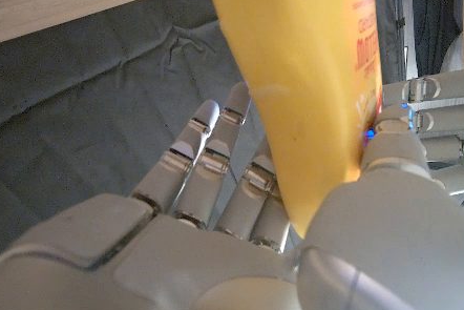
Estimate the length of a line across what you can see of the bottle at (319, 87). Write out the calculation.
Actual size ~ 5.7 cm
Edge pixels: (257, 107), (380, 69)
Size in the image = sqrt((380 - 257)**2 + (107 - 69)**2) = 129 px
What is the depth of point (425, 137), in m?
0.192
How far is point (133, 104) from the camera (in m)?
0.467
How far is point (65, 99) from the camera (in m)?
0.412
